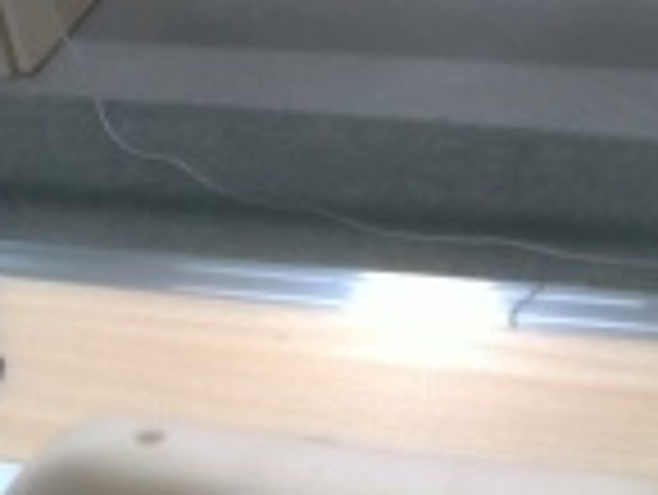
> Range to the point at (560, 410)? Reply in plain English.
From the viewpoint of this photo, the point at (560, 410) is 33.3 centimetres away.
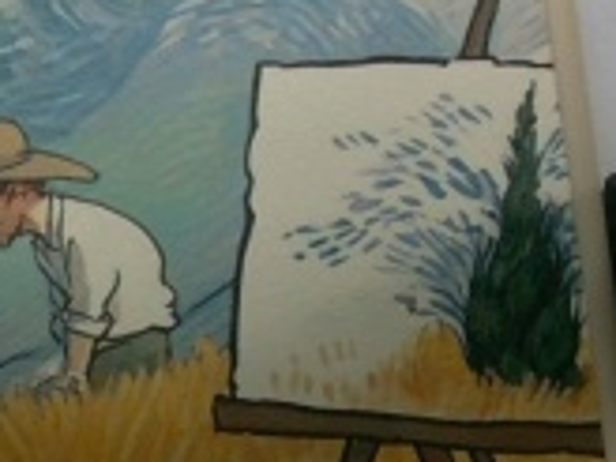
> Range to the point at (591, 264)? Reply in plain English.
From the viewpoint of this photo, the point at (591, 264) is 8.8 centimetres away.
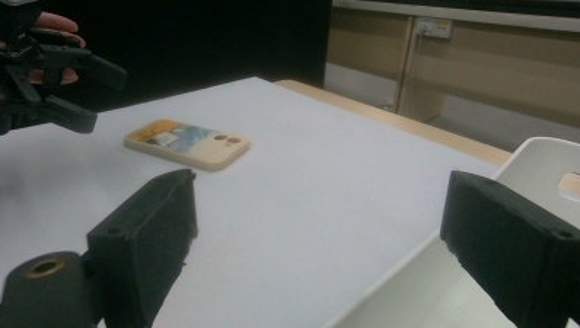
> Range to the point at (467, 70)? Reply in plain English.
From the viewpoint of this photo, the point at (467, 70) is 153.4 centimetres away.
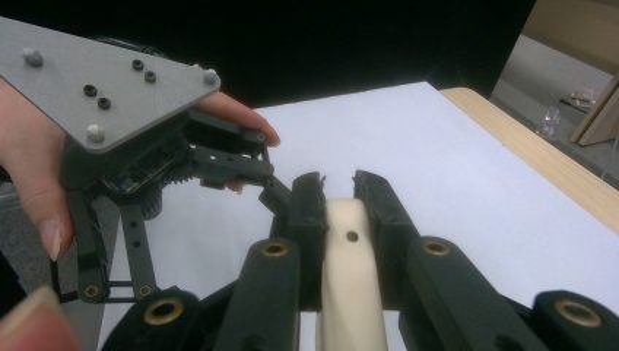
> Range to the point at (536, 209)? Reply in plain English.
From the viewpoint of this photo, the point at (536, 209) is 35.8 centimetres away.
